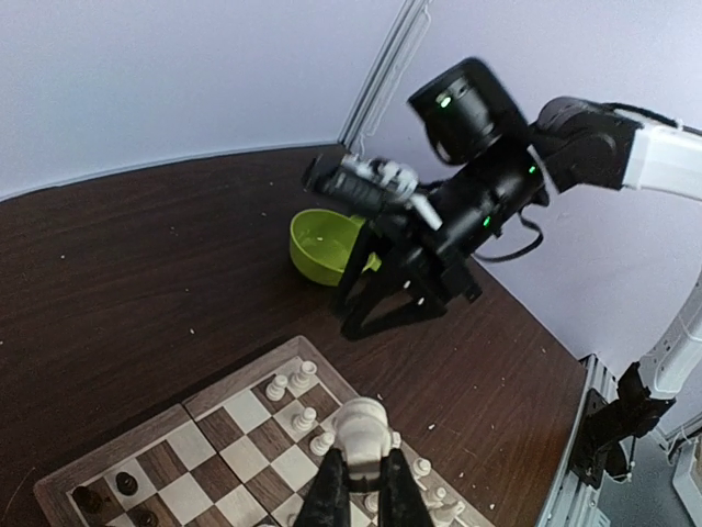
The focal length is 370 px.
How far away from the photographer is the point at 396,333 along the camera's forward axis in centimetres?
46.2

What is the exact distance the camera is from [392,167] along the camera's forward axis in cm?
22.8

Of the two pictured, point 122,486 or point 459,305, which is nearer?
point 122,486

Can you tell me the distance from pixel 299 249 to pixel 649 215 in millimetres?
590

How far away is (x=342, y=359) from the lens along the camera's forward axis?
39.8 centimetres

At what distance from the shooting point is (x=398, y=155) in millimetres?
792

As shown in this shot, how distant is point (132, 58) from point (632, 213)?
32.16 inches

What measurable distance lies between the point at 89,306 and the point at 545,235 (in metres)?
0.724

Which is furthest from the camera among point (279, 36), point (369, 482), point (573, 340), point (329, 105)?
point (329, 105)

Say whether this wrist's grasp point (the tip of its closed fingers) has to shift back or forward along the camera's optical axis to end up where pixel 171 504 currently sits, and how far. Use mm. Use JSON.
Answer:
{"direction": "forward", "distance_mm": 112}

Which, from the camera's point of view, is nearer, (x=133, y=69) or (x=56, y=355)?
(x=56, y=355)

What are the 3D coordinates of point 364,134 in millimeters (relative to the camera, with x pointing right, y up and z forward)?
(7, 328, 824)

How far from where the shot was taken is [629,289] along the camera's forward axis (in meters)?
0.570

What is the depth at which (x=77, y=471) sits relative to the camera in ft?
0.606

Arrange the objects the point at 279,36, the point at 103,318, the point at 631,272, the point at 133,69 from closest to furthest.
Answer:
the point at 103,318, the point at 133,69, the point at 279,36, the point at 631,272

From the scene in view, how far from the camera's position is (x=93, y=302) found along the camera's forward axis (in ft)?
1.000

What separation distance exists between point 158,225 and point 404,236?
0.324m

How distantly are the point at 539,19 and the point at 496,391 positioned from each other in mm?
646

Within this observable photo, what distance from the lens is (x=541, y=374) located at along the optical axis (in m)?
0.527

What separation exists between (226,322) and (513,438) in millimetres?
375

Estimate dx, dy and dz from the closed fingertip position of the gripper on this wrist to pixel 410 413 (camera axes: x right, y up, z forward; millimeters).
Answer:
(53, -99, 291)

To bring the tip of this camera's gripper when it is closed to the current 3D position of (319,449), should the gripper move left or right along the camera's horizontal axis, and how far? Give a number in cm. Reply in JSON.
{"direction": "left", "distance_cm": 3.6}

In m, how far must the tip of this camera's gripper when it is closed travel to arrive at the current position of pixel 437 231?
0.183

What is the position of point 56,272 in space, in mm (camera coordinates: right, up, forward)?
(-324, 2, 301)

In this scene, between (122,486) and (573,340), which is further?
(573,340)

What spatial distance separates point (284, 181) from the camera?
23.52 inches

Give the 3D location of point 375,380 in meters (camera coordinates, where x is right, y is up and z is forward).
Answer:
(0.016, -0.117, 0.397)
